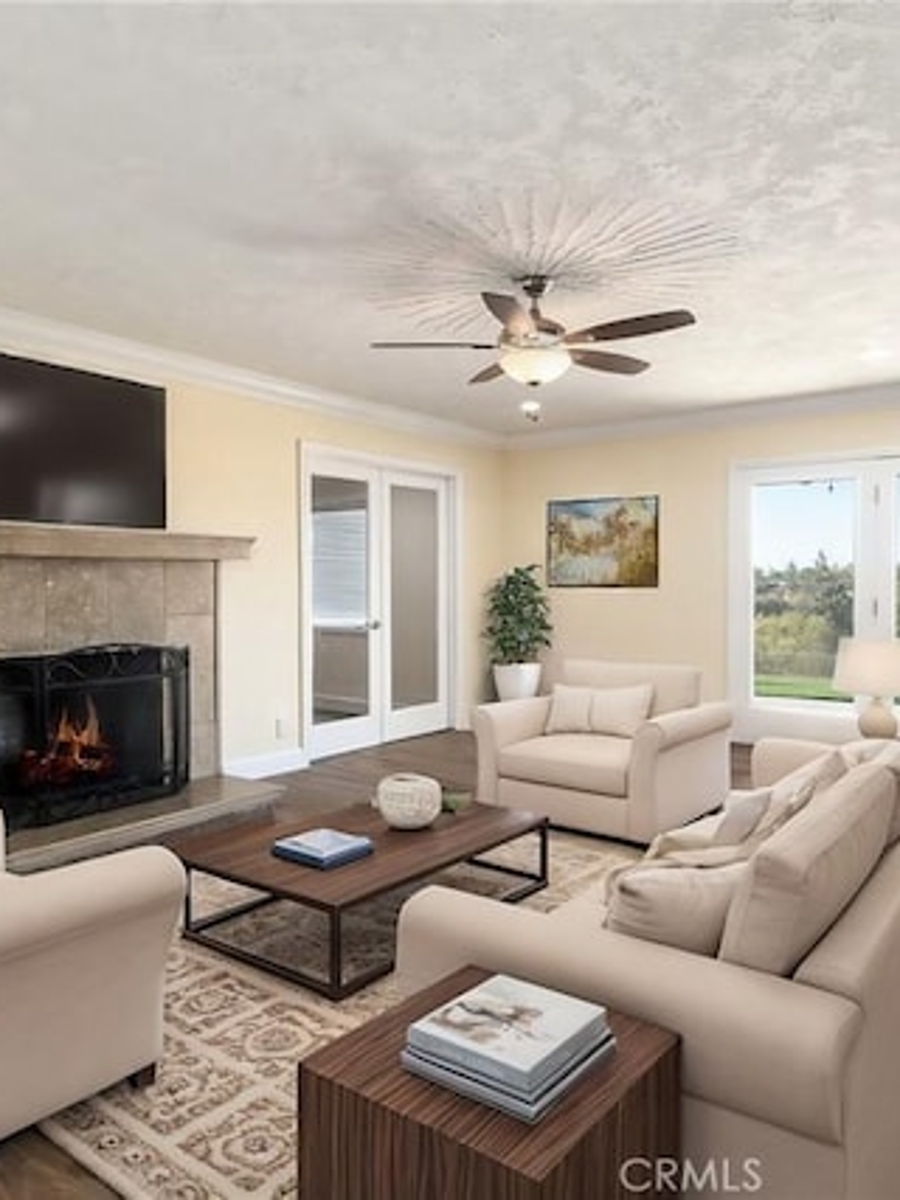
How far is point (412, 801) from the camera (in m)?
3.25
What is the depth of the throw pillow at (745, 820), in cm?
215.2
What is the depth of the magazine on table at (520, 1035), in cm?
134.5
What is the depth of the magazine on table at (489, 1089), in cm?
128.5
